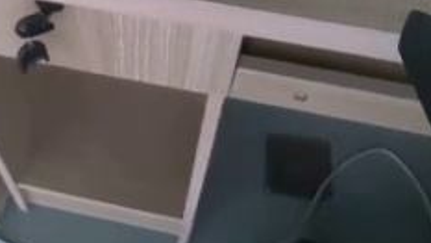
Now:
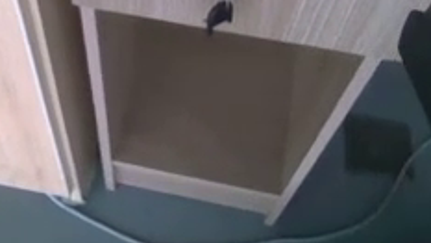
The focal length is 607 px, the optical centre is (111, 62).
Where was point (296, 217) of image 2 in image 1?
[209, 239]
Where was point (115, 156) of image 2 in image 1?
[19, 180]
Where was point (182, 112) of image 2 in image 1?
[90, 133]
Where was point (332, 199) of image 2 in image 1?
[247, 221]
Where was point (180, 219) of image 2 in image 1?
[92, 241]
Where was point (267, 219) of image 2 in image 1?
[179, 241]
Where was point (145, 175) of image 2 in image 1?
[54, 197]
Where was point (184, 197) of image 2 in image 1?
[97, 219]
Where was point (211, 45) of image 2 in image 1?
hidden
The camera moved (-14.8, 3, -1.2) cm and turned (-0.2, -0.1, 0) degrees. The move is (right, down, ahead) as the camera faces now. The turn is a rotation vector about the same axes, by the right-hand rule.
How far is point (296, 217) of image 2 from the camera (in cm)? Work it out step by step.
Match in image 1: (209, 239)
Lens distortion: small
Without the rotation = (209, 239) rotated by (0.2, 0.1, 0) degrees = (210, 237)
Shift in x = 210 - 296 = -86 px
Pixels from centre = 210 - 111 = 99 px
Depth = (focal length × move right - pixels from centre × move ahead) / shift = (607 × (-14.8) - 99 × (-1.2)) / (-86) = (-8983.6 - (-118.8)) / (-86) = -8864.8 / (-86) = 103.1 cm
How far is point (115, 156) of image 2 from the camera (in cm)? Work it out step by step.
Match in image 1: (19, 180)
Lens distortion: small
Without the rotation = (19, 180) rotated by (0.2, 0.1, 0) degrees = (20, 178)
Shift in x = 20 - 115 = -95 px
Pixels from centre = 20 - 111 = -91 px
Depth = (focal length × move right - pixels from centre × move ahead) / shift = (607 × (-14.8) - (-91) × (-1.2)) / (-95) = (-8983.6 - 109.2) / (-95) = -9092.8 / (-95) = 95.7 cm
